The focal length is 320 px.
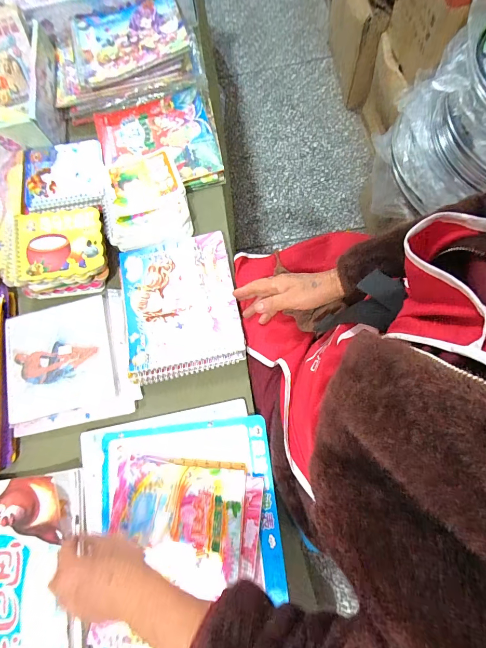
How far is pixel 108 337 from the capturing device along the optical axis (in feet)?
1.694

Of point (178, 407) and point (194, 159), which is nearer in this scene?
point (178, 407)

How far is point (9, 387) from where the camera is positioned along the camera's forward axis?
0.504 m

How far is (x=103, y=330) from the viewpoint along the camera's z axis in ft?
1.697

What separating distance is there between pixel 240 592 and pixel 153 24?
920 mm

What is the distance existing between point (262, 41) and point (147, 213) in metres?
1.286

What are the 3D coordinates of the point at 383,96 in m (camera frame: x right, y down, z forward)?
(0.420, -0.677, 0.943)

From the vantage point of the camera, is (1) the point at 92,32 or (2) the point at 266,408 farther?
(1) the point at 92,32

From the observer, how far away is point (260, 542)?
432mm

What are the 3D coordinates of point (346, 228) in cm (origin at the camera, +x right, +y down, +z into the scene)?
(37.2, -34.4, 113.9)

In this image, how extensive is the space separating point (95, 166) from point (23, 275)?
25.1 cm

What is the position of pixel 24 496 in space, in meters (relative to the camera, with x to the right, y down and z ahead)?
(-0.322, 0.253, 0.461)

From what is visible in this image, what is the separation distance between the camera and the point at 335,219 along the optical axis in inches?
45.41

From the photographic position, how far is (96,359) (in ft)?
1.676

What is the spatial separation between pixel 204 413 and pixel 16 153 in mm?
605

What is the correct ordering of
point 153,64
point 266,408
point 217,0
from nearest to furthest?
point 266,408, point 153,64, point 217,0

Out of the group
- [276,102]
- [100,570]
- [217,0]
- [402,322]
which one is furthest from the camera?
[217,0]

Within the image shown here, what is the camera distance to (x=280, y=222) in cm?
116.4

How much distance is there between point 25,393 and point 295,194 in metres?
1.060

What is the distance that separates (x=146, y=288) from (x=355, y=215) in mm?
900

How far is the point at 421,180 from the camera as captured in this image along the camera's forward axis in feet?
2.599

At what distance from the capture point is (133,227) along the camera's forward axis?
54.3cm

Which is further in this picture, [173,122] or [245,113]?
[245,113]
